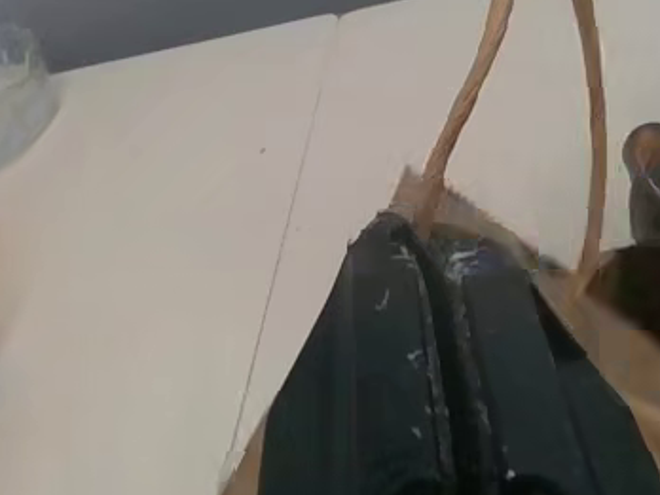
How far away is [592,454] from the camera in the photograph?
0.06 m

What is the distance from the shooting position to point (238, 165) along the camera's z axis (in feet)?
1.62

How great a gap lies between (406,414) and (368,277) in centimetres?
1.8

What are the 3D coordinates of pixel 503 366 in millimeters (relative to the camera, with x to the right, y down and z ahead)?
(15, 11, 67)

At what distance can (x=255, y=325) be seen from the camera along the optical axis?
0.39 m

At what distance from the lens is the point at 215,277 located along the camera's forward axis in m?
0.42

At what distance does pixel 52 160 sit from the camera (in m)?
0.58

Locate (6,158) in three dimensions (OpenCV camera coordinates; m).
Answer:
(-0.253, -0.070, 0.590)

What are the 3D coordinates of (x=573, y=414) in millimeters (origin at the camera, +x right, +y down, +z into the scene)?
(21, 14, 66)

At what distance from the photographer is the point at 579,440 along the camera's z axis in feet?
0.21

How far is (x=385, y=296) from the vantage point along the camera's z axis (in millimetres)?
75

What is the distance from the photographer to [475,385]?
6.6 cm

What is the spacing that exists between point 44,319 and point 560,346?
0.42m

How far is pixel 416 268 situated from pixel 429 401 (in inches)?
0.77

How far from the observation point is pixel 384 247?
0.08 meters
